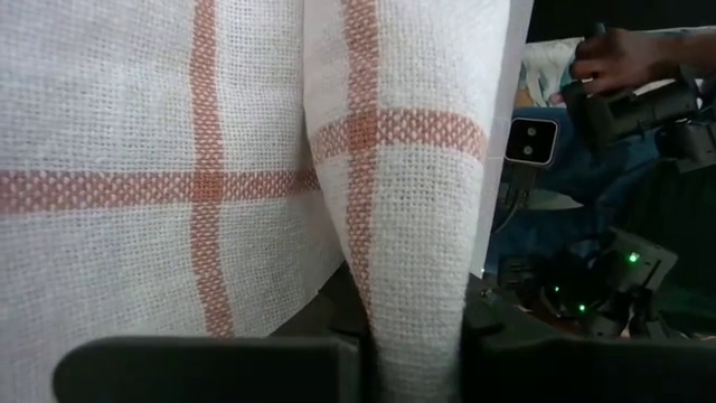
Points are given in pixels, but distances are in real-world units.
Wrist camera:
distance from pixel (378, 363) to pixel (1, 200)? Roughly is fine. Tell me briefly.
Straight line: 79 millimeters.
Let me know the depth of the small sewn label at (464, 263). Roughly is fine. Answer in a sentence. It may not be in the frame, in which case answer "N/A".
N/A
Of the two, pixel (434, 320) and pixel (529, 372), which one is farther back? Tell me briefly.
Pixel (434, 320), I'd say.
